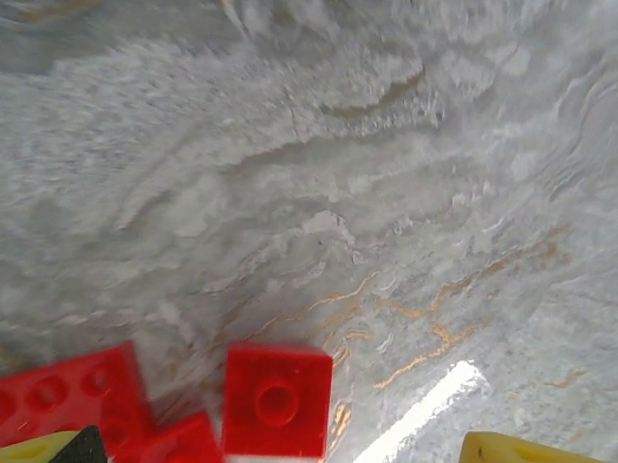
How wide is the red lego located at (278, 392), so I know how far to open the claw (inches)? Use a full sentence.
To grasp the red lego located at (278, 392), the gripper must open about 1.2 inches.

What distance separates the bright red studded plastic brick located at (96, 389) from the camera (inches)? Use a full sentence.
The depth of the bright red studded plastic brick located at (96, 389) is 5.4 inches.

